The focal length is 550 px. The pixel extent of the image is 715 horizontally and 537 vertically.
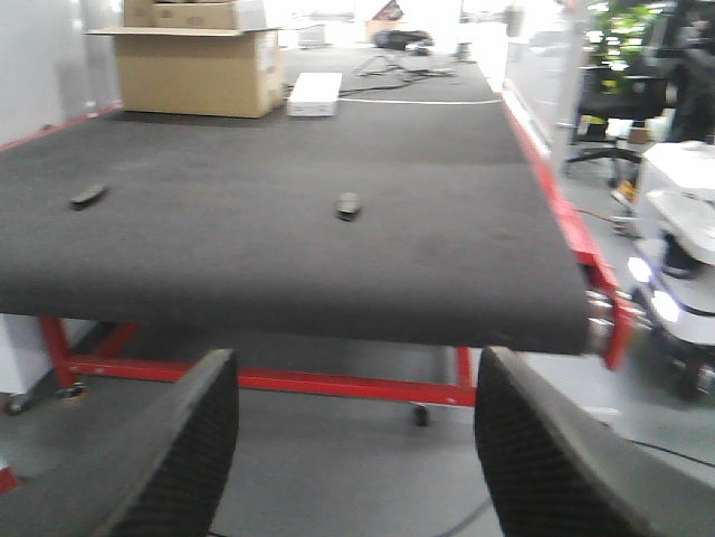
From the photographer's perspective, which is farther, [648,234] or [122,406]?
[648,234]

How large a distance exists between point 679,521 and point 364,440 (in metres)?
1.515

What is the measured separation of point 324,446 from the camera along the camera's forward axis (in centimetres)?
134.7

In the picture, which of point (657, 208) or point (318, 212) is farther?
point (657, 208)

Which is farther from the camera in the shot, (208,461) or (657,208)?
(657,208)

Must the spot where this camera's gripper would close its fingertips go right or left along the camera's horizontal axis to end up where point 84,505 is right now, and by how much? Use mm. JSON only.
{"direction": "left", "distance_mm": 31}

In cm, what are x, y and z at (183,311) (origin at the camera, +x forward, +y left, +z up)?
(76.6, 24.1, -8.3)

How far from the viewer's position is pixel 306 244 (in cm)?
85.6

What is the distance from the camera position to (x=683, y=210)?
1633 millimetres

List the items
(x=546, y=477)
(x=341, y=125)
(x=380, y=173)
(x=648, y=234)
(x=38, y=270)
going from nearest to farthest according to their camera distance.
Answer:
(x=546, y=477), (x=38, y=270), (x=380, y=173), (x=341, y=125), (x=648, y=234)

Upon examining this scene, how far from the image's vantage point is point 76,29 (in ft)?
5.579

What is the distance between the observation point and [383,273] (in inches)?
27.33

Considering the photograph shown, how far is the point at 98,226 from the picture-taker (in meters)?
0.922

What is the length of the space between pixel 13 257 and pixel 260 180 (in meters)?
0.465

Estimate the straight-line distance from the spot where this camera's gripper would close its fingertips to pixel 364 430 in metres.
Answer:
1.484

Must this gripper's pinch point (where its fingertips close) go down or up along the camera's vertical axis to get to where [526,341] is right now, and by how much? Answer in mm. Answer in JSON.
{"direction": "down", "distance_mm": 88}

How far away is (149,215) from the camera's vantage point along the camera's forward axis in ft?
3.174

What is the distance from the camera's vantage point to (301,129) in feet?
5.102

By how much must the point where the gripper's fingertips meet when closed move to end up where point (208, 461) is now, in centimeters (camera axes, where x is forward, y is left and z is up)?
(-2.3, 2.6, -0.7)

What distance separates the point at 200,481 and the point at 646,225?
2124 mm

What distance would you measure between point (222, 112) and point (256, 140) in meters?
0.319

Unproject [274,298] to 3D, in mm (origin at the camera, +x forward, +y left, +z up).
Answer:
(691, 105, -59)

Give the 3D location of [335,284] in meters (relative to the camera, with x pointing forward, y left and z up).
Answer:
(0.698, 0.028, -0.042)

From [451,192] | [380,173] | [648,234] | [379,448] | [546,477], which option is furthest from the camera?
[648,234]

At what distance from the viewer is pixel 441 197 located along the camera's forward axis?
41.27 inches

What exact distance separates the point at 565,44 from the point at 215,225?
830mm

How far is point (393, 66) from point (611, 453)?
2819 millimetres
